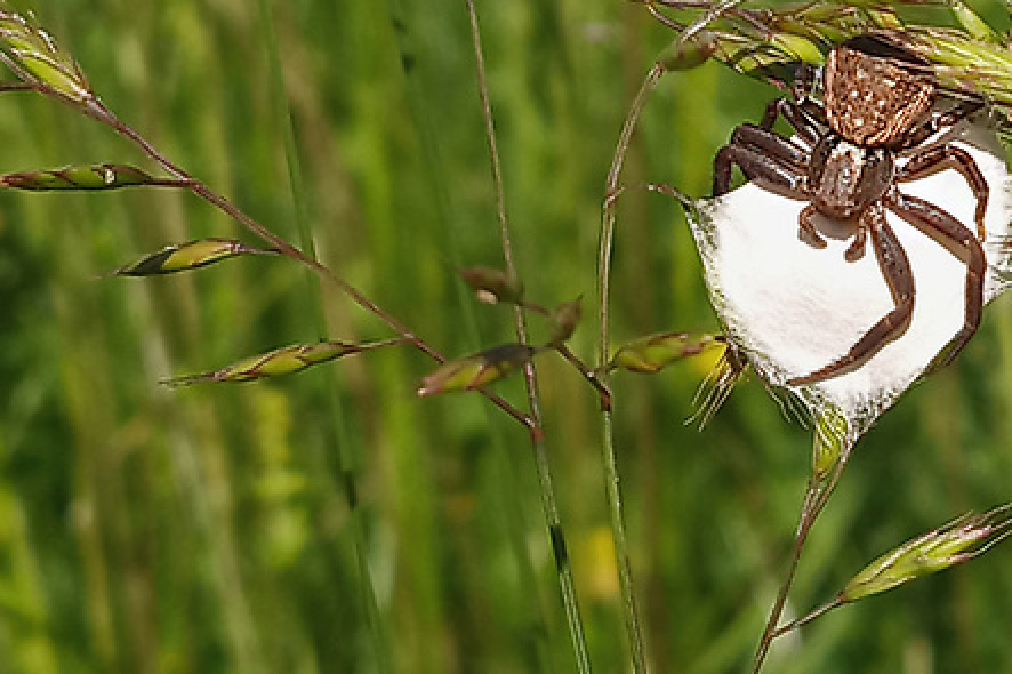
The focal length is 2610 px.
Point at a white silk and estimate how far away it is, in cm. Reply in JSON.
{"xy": [841, 289], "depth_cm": 14.6}
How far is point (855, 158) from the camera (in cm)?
14.5
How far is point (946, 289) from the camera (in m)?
0.147
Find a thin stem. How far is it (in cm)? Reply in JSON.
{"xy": [551, 485], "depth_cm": 15.6}
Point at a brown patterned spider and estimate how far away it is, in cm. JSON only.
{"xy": [869, 174], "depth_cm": 14.5}
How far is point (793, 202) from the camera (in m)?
0.146
